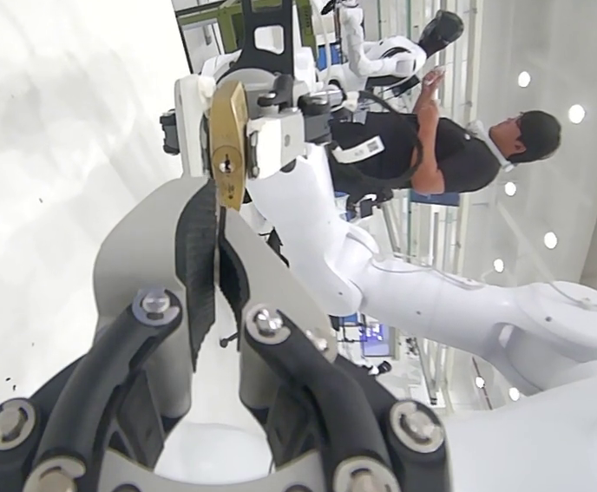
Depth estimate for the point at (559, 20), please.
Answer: approx. 443.8 cm
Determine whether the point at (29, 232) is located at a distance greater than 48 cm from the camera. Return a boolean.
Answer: false
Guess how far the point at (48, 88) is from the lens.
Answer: approx. 29.1 cm
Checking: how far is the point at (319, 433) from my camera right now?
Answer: approx. 7.3 cm
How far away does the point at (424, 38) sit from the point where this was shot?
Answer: approx. 251.8 cm
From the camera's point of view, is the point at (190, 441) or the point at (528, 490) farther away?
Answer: the point at (190, 441)
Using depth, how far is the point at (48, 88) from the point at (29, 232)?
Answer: approx. 11.8 cm
